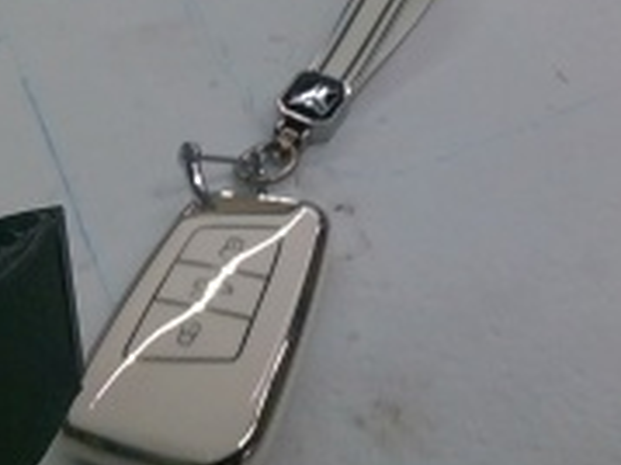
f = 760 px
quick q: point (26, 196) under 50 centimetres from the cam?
yes
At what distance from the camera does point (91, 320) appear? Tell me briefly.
About 17.4 centimetres from the camera.
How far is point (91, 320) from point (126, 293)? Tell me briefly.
Somewhere around 1.5 centimetres.
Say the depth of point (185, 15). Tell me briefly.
It's about 23.4 centimetres away.
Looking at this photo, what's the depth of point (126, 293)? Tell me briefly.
Somewhere near 16.4 centimetres.
